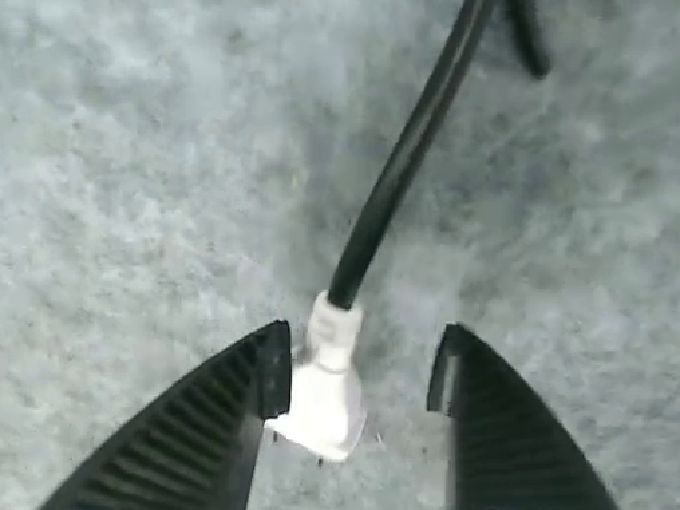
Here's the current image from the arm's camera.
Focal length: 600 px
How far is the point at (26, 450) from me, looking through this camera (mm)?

159mm, roughly.

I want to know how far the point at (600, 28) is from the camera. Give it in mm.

Approximately 99mm.

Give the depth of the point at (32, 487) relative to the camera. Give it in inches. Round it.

Approximately 7in.

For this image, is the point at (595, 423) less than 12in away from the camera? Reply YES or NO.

YES.

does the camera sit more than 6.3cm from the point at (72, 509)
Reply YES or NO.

YES.

